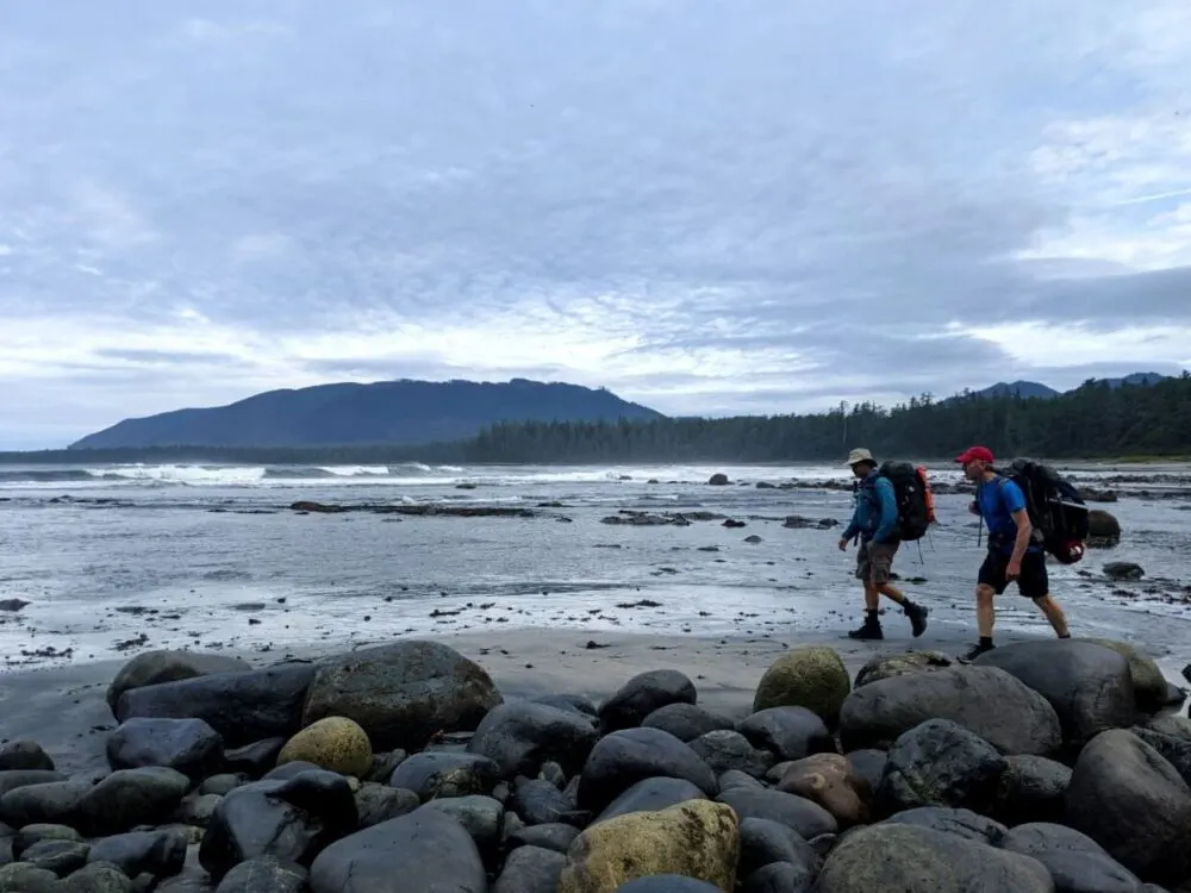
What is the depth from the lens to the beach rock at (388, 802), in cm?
496.1
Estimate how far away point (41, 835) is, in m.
4.742
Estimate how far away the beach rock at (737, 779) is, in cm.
527.7
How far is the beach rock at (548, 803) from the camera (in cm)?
509.8
